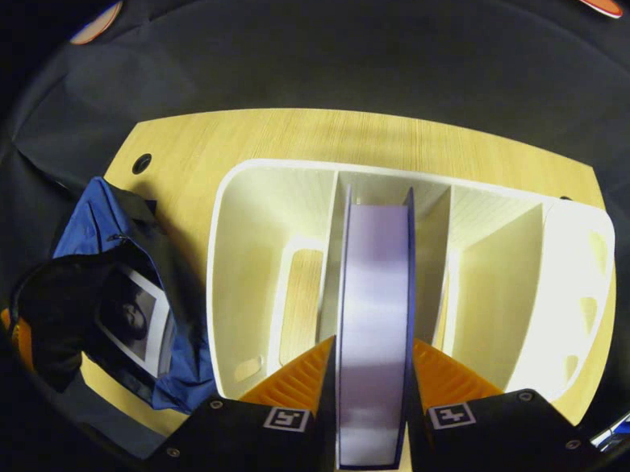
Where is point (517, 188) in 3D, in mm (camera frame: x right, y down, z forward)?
(324, -90, 319)

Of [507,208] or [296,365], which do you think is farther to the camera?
[507,208]

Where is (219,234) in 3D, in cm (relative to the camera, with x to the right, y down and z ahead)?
(-7.4, -0.1, 19.0)

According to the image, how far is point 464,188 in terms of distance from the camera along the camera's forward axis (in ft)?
0.48

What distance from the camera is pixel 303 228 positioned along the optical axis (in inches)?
11.79

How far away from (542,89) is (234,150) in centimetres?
49.0

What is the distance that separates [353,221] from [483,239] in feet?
0.64

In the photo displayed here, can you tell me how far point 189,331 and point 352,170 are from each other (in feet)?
0.95

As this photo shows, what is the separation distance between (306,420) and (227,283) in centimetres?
16.4

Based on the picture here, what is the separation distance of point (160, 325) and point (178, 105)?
45.4 cm

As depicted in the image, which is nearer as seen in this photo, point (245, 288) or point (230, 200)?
point (230, 200)

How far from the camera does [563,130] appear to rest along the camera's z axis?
23.3 centimetres

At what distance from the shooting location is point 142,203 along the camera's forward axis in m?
0.38

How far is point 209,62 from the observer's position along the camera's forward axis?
11.02 inches

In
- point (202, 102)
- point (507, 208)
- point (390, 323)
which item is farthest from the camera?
point (202, 102)

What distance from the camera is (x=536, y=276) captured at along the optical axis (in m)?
0.14

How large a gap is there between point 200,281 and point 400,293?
33.6cm

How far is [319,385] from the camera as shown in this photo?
3.70 inches

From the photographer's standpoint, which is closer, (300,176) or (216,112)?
(300,176)

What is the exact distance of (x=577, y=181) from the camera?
293 millimetres

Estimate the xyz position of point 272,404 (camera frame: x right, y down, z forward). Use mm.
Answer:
(-20, 73, 79)

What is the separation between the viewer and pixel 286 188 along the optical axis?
200 mm

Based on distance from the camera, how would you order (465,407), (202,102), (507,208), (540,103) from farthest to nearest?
(202,102)
(540,103)
(507,208)
(465,407)
